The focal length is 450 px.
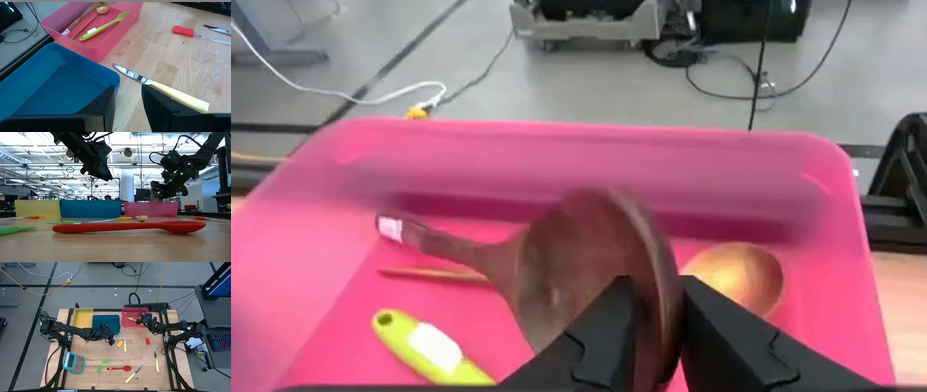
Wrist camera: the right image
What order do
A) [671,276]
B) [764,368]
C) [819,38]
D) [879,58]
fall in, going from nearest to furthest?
[764,368] → [671,276] → [879,58] → [819,38]

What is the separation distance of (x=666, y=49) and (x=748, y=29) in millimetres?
391

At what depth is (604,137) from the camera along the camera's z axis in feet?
0.72

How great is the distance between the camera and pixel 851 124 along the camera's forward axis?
157.0 centimetres

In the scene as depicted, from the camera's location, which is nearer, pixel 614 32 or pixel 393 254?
pixel 393 254

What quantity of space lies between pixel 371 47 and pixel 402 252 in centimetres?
285.5

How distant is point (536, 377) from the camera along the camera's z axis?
60 millimetres

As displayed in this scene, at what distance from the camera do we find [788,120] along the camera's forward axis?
5.378 ft

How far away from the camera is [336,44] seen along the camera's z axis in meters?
2.85

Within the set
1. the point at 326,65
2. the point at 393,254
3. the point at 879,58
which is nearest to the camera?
the point at 393,254

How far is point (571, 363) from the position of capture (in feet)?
0.21

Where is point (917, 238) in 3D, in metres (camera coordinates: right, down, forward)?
(0.160, 0.020, 0.201)

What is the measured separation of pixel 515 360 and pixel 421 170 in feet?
0.41

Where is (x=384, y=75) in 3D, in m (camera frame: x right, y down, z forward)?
(-1.008, -0.623, 2.458)

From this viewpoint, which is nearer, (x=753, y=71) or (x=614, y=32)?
(x=753, y=71)

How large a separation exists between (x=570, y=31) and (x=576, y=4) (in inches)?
4.80

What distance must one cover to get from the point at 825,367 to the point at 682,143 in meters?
0.16

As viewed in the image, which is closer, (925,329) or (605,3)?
(925,329)

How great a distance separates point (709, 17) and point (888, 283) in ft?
7.09

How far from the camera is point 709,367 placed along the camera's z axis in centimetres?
7.8

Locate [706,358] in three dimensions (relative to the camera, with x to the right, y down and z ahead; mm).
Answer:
(23, 29, 79)

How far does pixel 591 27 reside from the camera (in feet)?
7.23

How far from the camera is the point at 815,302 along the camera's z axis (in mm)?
192
